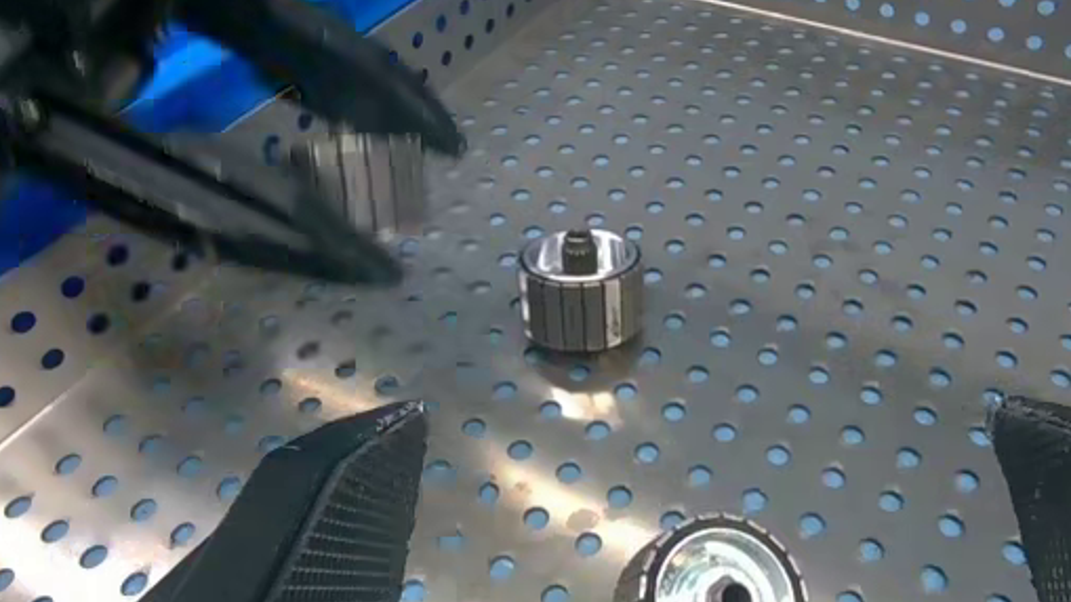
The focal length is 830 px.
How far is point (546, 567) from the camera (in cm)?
21.3
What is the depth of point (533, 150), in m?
0.34
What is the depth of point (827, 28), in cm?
40.9
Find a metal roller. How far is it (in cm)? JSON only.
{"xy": [579, 272], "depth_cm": 24.9}
